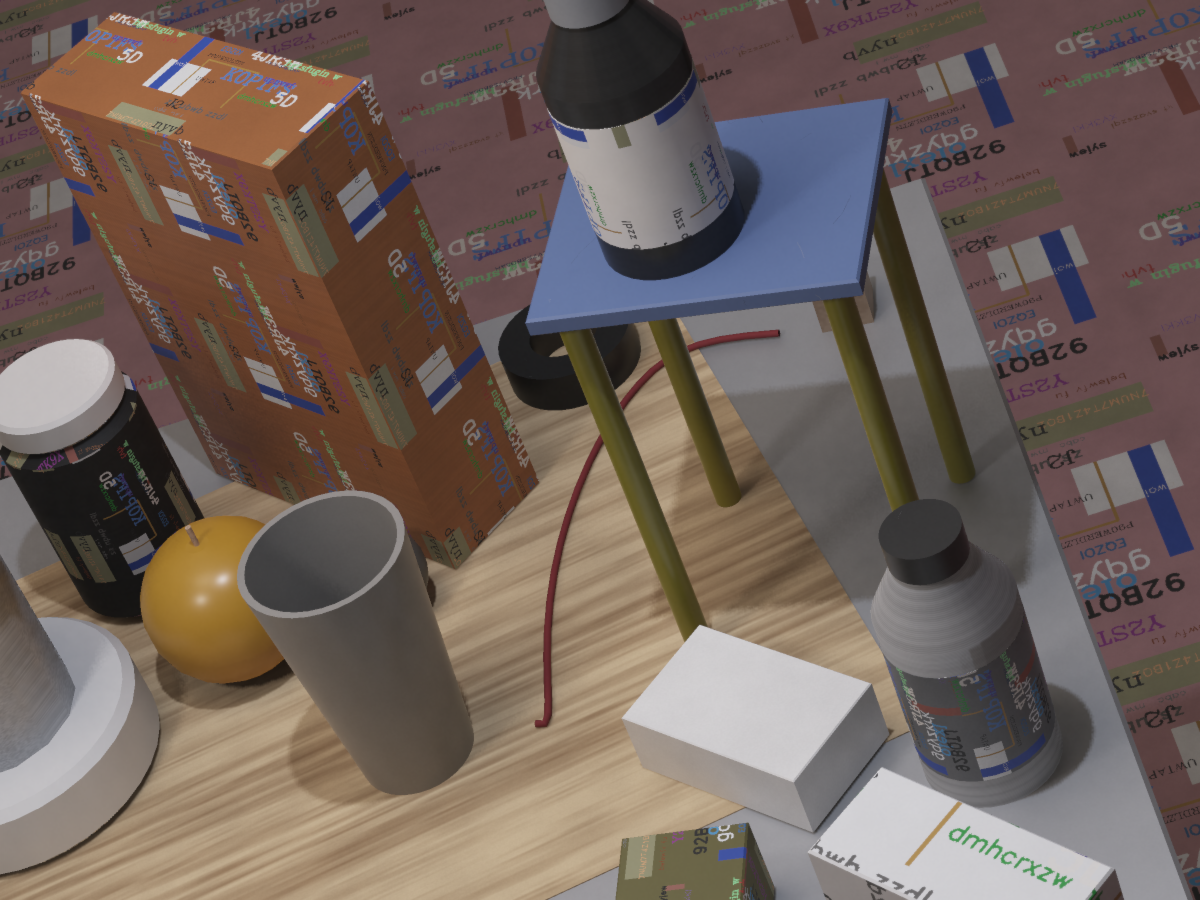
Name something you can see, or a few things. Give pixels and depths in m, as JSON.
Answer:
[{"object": "jar", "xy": [92, 468], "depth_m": 1.344}, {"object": "box", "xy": [284, 276], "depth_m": 1.280}]

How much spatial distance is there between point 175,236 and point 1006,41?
1.503 m

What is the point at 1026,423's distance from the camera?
2.351m

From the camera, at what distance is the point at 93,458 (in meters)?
1.341

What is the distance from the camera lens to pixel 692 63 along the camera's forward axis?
1.129 m

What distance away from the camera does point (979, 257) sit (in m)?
2.508

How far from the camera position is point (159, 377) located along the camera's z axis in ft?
8.908

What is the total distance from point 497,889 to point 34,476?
282mm

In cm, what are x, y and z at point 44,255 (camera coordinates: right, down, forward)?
(-50.5, -17.7, 290.6)

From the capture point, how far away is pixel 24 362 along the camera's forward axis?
1367 mm

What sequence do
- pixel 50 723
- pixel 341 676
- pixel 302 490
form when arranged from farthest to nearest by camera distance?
pixel 302 490, pixel 50 723, pixel 341 676

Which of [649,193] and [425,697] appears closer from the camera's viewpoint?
[649,193]

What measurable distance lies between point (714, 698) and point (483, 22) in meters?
1.828

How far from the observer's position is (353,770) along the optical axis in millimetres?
1295

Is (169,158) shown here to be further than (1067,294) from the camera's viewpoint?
No

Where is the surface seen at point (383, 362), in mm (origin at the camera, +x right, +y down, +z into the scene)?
(-88, -36, 1299)

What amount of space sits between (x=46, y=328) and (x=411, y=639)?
165.8 cm

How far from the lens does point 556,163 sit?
2.772 metres
